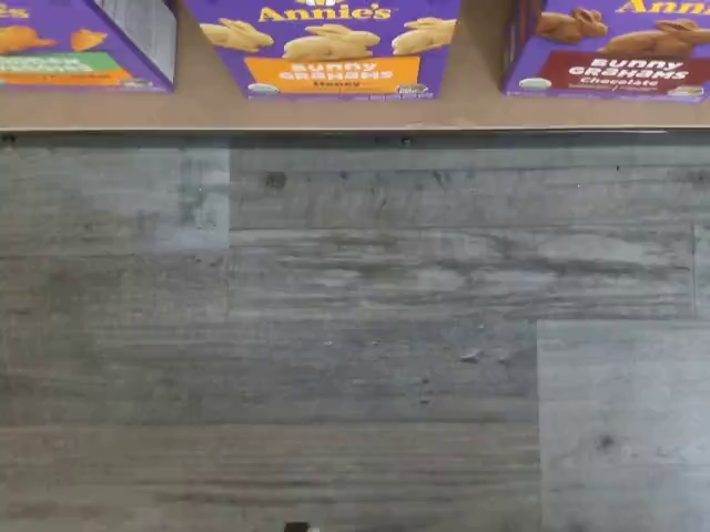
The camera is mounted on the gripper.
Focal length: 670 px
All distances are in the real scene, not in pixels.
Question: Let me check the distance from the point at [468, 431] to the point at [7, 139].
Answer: 44.8 cm

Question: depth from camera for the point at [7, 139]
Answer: 55.9 cm

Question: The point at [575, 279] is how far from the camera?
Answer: 53.5 cm

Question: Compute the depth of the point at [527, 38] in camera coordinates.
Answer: 38.8 cm

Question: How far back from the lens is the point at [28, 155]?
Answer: 55.7 cm

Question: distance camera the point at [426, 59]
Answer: 40.2 cm

